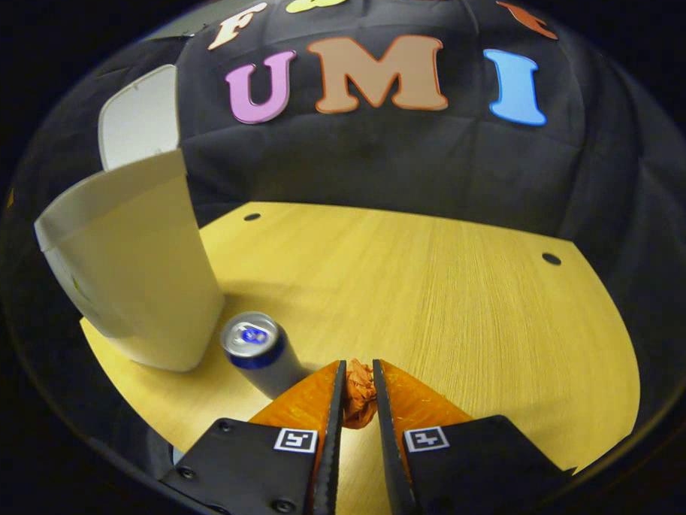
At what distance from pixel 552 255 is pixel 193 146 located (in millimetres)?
1278

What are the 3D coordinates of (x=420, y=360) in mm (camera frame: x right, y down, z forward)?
(96, 143, 271)

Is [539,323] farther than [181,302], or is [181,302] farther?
[539,323]

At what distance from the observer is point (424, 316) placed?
0.340 metres

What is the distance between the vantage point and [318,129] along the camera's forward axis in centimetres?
64.9

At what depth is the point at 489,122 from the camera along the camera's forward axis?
47.1 centimetres

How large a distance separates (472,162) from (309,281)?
0.542 metres

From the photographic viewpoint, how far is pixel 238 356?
0.535 ft

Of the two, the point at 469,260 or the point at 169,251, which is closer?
the point at 169,251

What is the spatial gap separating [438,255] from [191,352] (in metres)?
0.481

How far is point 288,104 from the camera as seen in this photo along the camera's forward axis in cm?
62.0

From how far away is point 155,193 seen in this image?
190mm

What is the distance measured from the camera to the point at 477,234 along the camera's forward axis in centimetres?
57.7

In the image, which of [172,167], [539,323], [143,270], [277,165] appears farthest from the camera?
[277,165]

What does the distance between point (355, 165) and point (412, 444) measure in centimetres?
73.2

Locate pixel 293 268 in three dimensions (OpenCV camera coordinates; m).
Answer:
(-0.096, 0.021, 0.472)

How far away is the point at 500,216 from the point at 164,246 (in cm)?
76.6

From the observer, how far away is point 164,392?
0.220 m

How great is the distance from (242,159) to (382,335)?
80.6 centimetres

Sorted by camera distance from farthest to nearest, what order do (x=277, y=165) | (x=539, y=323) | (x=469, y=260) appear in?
(x=277, y=165) → (x=469, y=260) → (x=539, y=323)

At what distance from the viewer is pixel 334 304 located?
37.6 cm

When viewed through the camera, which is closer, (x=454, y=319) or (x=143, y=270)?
(x=143, y=270)

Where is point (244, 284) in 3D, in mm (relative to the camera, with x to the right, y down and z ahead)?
(-183, 53, 432)
